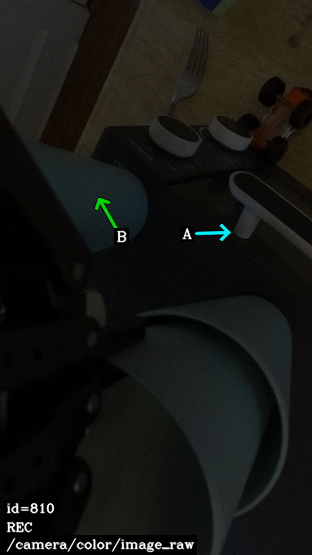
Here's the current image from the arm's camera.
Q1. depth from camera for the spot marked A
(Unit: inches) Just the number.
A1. 12.8

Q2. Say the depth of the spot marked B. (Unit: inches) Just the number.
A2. 11.5

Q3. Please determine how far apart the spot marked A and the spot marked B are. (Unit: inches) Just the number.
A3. 3.6

